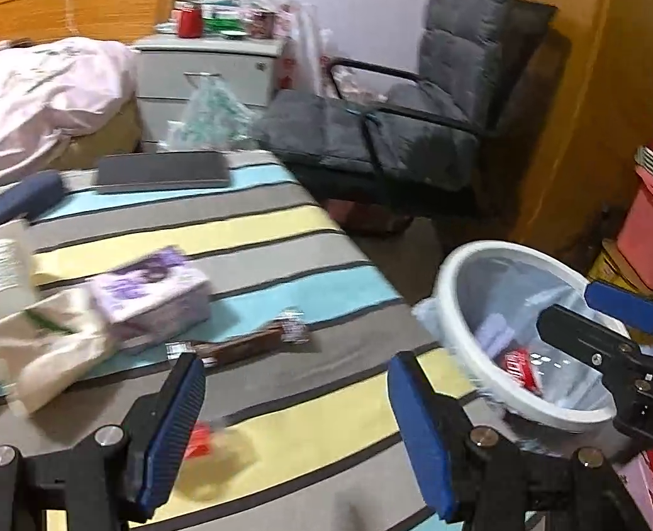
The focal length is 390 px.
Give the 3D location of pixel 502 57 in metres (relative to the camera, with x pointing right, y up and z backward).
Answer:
(0.323, 0.365, -0.568)

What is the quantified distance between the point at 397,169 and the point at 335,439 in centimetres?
58.8

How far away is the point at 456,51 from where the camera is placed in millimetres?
639

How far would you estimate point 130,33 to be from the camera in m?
1.05

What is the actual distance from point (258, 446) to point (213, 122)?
0.88 m

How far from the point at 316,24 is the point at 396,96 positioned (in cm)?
47.1

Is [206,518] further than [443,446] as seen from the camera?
Yes

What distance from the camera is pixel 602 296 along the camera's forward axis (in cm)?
18.8

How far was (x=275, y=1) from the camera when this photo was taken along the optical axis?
103.8cm

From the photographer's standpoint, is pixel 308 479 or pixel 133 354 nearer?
pixel 308 479

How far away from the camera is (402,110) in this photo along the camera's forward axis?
1.974 feet

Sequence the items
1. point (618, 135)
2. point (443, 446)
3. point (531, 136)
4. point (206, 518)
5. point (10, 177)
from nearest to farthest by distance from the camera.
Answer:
point (443, 446), point (206, 518), point (10, 177), point (618, 135), point (531, 136)

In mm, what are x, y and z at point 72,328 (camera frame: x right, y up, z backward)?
(-153, -39, -197)

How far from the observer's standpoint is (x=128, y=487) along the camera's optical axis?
0.06 metres

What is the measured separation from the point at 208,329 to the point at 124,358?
0.06 m

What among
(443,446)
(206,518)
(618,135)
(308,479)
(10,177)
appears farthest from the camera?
(618,135)

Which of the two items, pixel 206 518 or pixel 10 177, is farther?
pixel 10 177

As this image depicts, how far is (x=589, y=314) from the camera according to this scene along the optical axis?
1.255ft

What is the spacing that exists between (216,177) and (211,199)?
0.04 metres

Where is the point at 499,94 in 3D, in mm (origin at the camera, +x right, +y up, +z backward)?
(328, 315, -622)

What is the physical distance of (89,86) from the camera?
776 mm

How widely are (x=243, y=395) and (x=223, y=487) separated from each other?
6.2cm

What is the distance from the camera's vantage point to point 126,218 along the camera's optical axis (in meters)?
0.34
